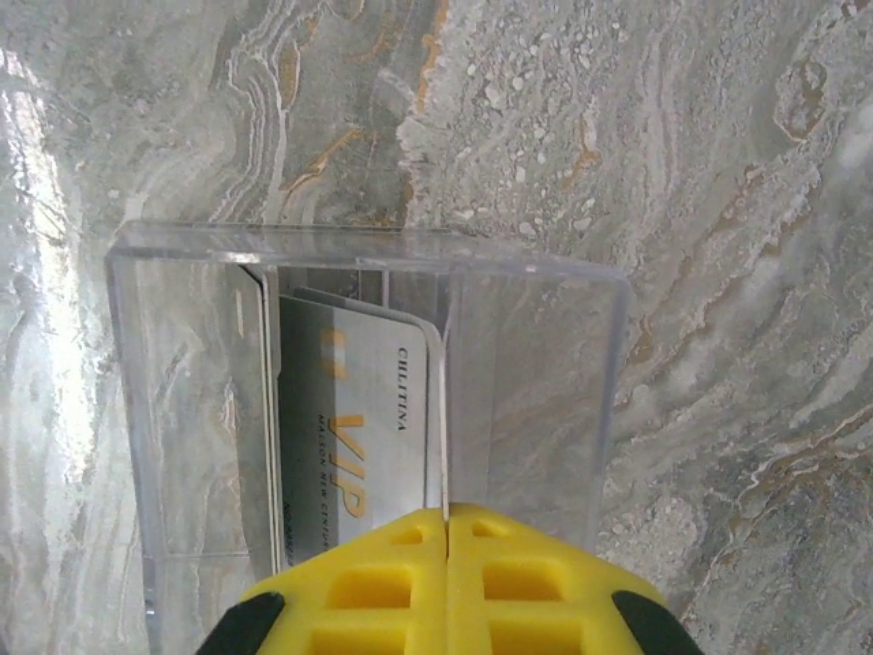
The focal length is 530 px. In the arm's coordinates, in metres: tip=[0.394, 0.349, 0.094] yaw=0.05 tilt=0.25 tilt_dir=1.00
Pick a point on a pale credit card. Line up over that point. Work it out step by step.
Pale credit card: at (352, 381)
Where the gripper would land: (433, 491)
Offset right in the image ~ -0.015 m
Offset up in the image ~ 0.019 m
Image right, in the arm's axes = (cos(yaw), sin(yaw)) = (cos(0.05), sin(0.05)) = (0.999, 0.050)
Image up, in the arm's axes = (-sin(yaw), cos(yaw)) = (-0.050, 0.999)
Move = offset right * image right + offset up * image up = -0.015 * (0.999, 0.050) + 0.019 * (-0.050, 0.999) = (-0.016, 0.018) m
New position = tip + move = (0.394, 0.349) + (-0.016, 0.018) = (0.378, 0.367) m
Distance to move = sqrt((-0.016)**2 + 0.018**2) = 0.024 m
Lined up before the move (within 0.02 m)? 0.024 >= 0.02, so no
